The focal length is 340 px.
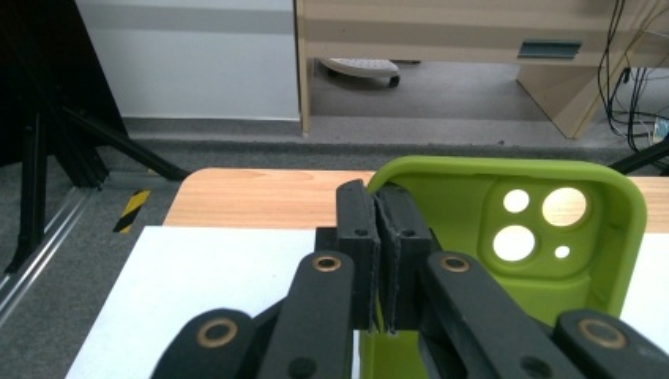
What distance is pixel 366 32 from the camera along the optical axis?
1.208 m

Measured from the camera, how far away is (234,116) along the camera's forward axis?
4.603 ft

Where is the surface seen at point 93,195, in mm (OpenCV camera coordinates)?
(-865, 22, 1216)

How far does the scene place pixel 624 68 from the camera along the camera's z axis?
1290 millimetres

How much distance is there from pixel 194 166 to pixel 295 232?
1.177 m

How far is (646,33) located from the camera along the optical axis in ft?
3.942

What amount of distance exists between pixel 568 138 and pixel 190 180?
167.3 centimetres

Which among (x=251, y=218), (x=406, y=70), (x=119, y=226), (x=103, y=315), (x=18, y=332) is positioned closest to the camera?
(x=103, y=315)

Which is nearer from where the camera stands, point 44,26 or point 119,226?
point 44,26

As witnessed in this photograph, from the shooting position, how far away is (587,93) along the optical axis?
1.396 meters

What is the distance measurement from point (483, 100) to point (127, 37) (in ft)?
5.172

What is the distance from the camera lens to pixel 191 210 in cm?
31.7

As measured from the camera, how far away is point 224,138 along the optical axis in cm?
143.4

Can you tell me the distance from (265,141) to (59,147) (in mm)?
699

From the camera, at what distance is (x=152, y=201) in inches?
47.40

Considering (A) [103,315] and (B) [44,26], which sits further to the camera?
(B) [44,26]

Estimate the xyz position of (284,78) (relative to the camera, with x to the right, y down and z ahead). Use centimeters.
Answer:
(-19.0, -41.6, 128.3)

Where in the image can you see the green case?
(521,237)
